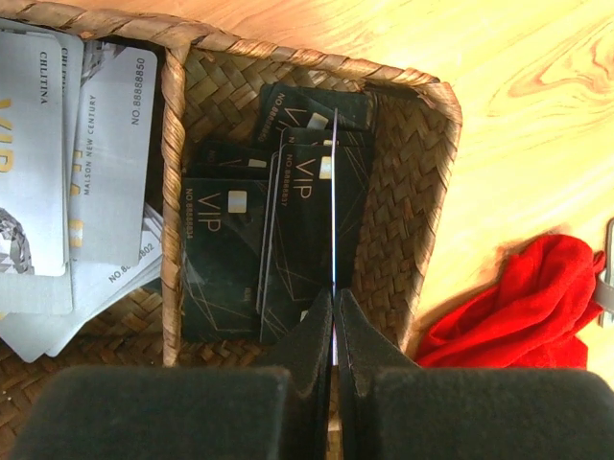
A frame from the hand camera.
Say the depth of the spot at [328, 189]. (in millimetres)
about 205 millimetres
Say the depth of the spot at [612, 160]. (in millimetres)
about 272 millimetres
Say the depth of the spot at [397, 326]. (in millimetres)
about 179 millimetres
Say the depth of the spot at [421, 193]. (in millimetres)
about 164 millimetres
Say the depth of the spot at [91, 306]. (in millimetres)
about 182 millimetres
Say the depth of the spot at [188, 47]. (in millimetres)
about 116 millimetres
